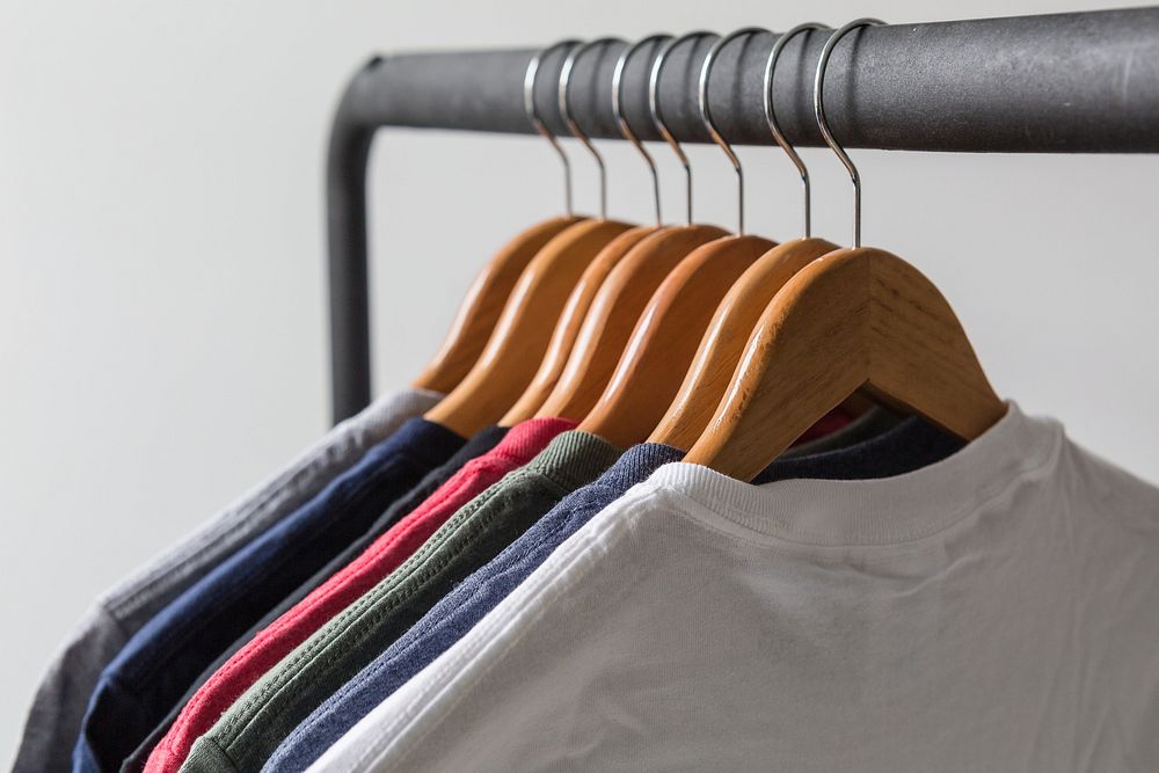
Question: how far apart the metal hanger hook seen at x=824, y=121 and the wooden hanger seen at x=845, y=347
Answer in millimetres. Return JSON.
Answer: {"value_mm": 108}

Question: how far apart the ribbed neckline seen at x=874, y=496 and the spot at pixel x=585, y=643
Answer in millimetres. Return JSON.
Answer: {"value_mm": 177}

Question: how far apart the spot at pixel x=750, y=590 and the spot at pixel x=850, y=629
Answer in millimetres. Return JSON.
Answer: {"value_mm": 67}

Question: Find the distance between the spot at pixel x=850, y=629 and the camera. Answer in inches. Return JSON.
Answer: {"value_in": 34.7}

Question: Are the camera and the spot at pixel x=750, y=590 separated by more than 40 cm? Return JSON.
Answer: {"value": true}

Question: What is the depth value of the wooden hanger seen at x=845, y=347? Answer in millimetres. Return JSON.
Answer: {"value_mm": 883}

